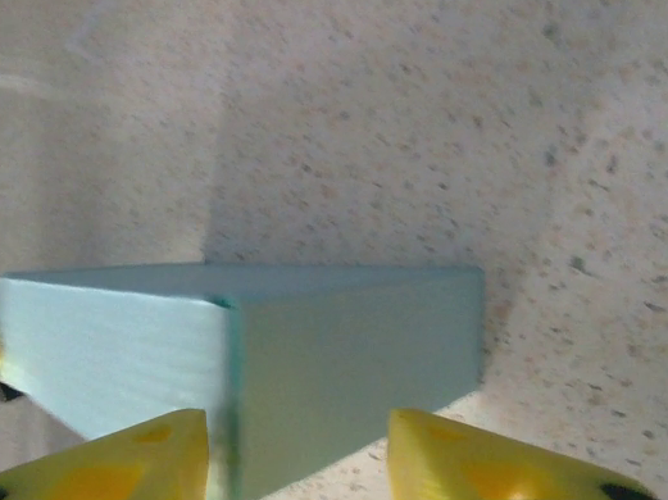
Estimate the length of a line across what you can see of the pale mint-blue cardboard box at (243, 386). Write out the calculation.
True size ≈ 15.7 cm
Endpoints: (14, 386), (476, 386)
Size in pixels = 476 - 14 = 462 px
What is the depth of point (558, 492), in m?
0.06
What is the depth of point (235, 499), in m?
0.09
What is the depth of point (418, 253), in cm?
17.7
